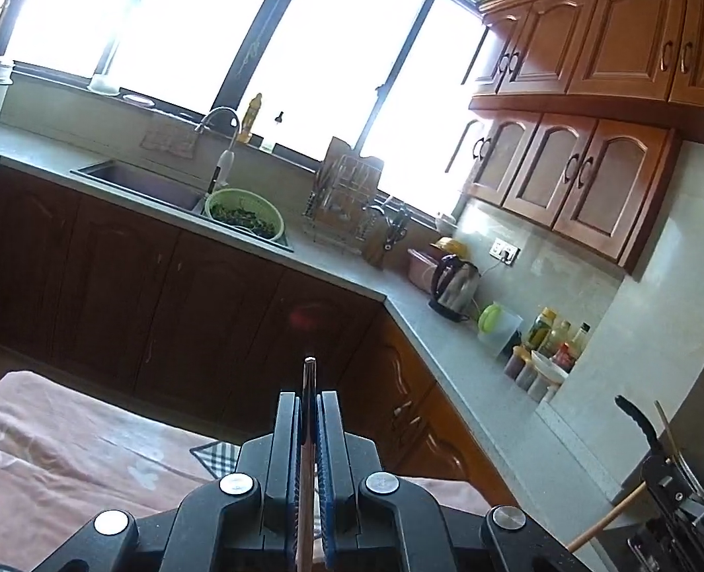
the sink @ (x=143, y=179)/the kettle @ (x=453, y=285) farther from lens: The kettle
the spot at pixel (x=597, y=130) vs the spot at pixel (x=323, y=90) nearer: The spot at pixel (x=597, y=130)
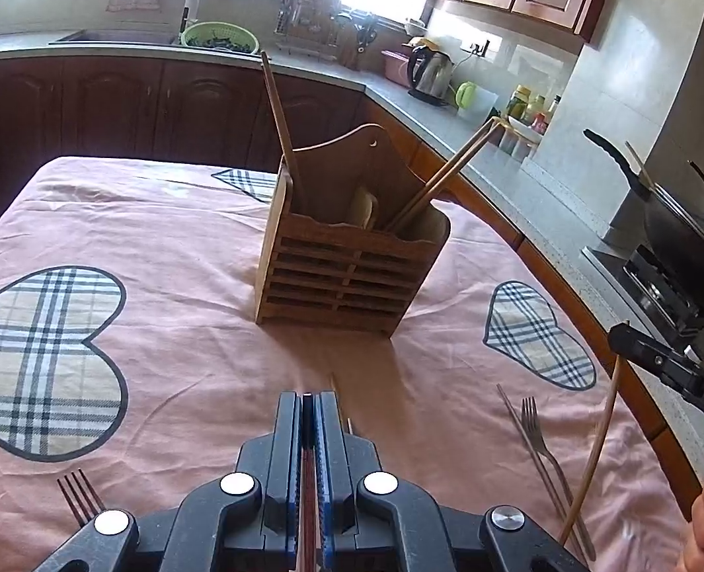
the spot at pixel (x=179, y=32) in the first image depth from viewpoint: 4 ft
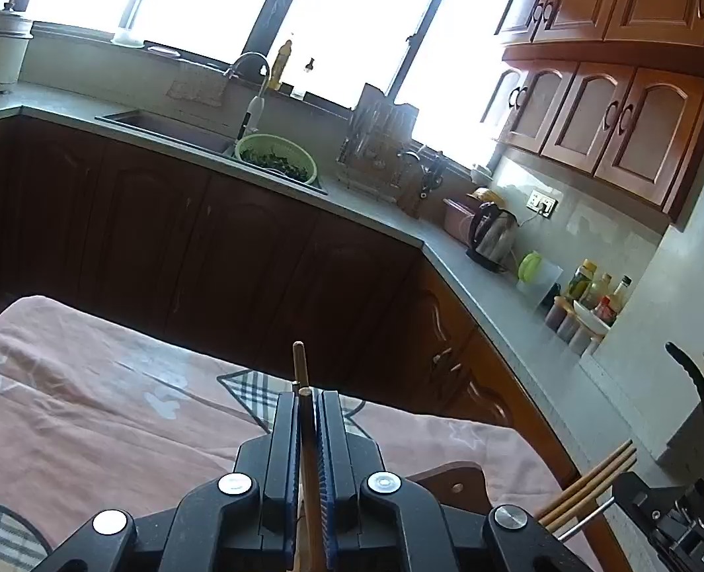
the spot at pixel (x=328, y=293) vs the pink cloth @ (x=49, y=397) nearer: The pink cloth @ (x=49, y=397)
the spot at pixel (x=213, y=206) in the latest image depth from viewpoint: 4 ft
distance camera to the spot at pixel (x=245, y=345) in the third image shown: 5 ft
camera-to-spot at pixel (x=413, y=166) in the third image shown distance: 6 ft
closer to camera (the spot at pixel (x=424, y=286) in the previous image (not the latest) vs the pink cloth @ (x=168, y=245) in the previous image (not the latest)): The pink cloth @ (x=168, y=245) in the previous image (not the latest)
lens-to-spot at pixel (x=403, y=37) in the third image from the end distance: 5 ft
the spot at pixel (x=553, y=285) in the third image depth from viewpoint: 4 ft
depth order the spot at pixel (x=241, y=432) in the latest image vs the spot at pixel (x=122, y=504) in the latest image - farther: The spot at pixel (x=241, y=432) in the latest image
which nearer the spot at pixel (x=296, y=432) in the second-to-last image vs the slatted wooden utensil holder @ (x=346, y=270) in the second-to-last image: The spot at pixel (x=296, y=432) in the second-to-last image
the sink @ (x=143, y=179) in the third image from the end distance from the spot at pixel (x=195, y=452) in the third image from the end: 4 ft
